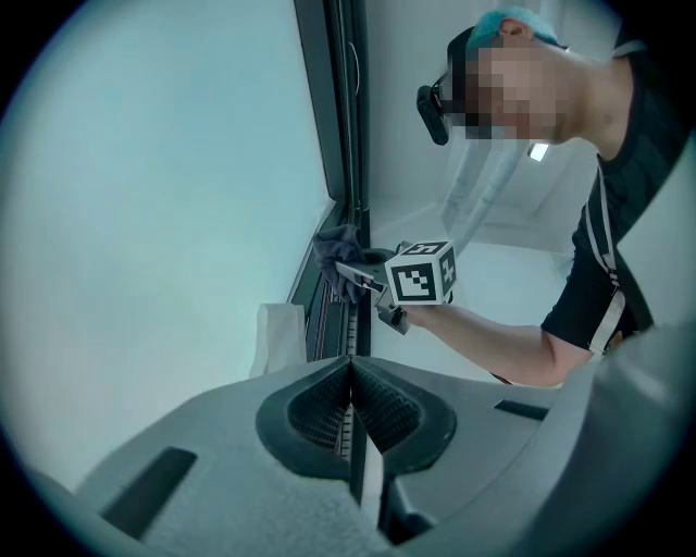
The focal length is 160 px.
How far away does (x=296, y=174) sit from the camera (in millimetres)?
291

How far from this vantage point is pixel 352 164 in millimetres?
337

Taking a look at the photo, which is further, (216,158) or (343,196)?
(343,196)

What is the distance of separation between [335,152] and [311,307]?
37.1cm

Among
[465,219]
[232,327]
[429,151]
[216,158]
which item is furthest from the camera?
[465,219]

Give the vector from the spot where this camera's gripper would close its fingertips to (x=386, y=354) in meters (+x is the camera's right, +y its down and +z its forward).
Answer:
(0.076, 0.114, 0.217)

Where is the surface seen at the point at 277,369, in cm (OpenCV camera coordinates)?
(-11.0, 14.7, 22.8)

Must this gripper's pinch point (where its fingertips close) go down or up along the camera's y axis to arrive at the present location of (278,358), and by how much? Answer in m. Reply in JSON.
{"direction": "down", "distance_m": 0.080}

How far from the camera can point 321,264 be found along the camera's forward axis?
30.4 centimetres

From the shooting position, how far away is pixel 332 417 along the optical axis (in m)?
0.081

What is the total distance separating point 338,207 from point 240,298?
374 mm

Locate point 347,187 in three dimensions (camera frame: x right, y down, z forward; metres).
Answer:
(0.000, -0.251, 0.432)

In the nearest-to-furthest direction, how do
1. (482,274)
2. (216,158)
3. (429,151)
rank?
1. (216,158)
2. (429,151)
3. (482,274)

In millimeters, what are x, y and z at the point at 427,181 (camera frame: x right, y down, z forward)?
(276, -327, 484)

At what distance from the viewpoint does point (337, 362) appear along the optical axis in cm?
9.5

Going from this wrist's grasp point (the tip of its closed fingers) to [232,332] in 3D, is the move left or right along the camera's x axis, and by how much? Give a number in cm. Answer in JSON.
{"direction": "left", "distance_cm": 16.4}

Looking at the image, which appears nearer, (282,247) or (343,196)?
(282,247)

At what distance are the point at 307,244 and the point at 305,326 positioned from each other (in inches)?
7.88

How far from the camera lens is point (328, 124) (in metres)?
0.289

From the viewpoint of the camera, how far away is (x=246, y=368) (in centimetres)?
21.1

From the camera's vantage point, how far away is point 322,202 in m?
0.440

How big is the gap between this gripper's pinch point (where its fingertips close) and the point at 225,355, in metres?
0.189

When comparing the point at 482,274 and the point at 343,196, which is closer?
the point at 343,196

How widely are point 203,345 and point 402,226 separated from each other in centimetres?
54.9

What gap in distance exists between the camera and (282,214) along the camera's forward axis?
0.916 ft

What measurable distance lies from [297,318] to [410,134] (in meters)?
0.559

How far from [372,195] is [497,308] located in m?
1.638
